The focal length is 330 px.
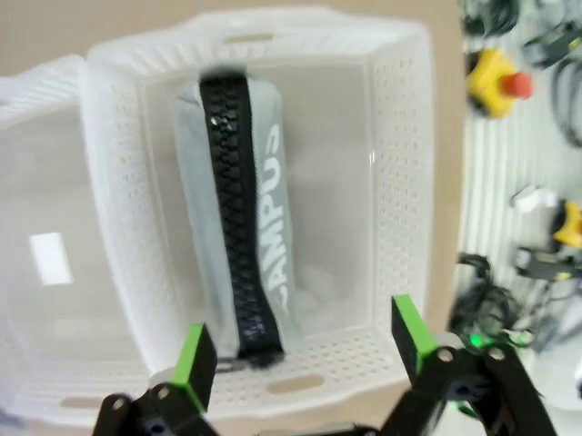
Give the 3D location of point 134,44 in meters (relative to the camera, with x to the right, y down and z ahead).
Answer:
(-0.092, -0.110, 0.165)

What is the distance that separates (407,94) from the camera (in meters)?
0.218

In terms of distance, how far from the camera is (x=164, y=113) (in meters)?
0.235

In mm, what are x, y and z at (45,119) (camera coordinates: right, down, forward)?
(-197, -87, 211)

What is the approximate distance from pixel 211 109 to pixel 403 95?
0.142 m

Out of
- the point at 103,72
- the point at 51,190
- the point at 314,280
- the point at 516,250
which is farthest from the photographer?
the point at 516,250

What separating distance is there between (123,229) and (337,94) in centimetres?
19.9

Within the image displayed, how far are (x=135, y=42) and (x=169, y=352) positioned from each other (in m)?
0.247

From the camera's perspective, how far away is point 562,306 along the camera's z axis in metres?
0.572

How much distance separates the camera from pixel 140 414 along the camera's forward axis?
0.292 ft

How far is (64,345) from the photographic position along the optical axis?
261 millimetres

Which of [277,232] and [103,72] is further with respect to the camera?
[277,232]

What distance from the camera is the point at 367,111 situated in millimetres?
266

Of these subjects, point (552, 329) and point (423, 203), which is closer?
point (423, 203)

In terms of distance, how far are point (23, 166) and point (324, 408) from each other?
16.01 inches

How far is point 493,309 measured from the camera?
1.658 ft

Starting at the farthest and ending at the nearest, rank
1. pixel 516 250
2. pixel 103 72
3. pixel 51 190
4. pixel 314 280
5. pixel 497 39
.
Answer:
pixel 516 250
pixel 497 39
pixel 314 280
pixel 51 190
pixel 103 72

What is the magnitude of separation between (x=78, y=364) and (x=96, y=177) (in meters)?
0.209

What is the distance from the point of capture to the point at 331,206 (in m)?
0.288

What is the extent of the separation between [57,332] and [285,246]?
239 millimetres

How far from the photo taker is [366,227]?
29.8cm

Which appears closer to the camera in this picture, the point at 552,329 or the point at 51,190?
the point at 51,190

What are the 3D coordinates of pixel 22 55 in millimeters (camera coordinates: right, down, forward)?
(-230, -148, 193)
